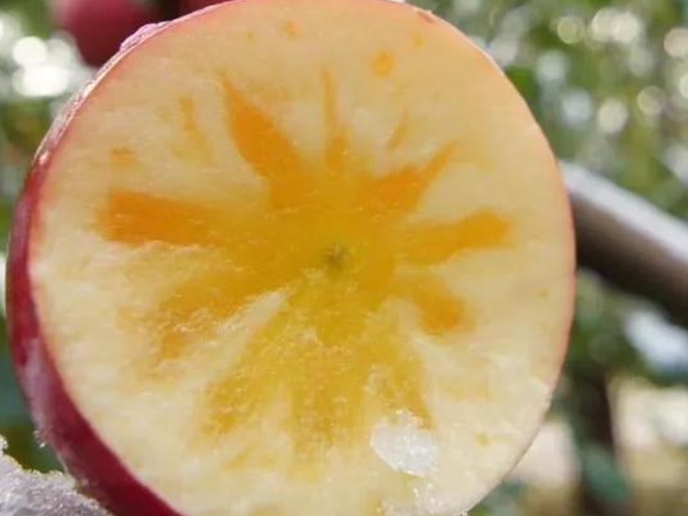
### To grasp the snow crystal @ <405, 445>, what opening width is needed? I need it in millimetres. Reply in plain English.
The snow crystal @ <405, 445> has a width of 7 millimeters.

